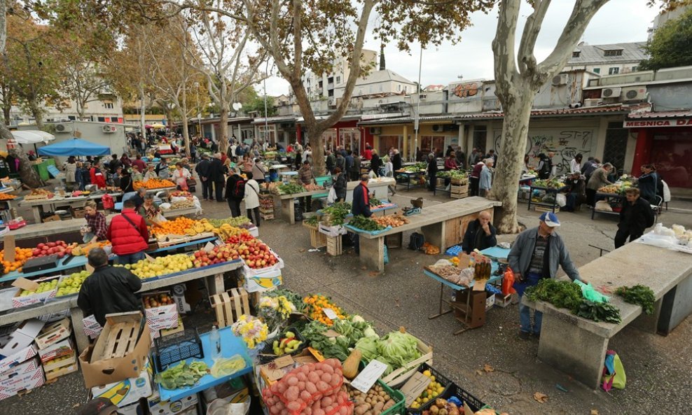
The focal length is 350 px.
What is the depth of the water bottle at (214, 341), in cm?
392.0
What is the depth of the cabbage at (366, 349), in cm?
357.3
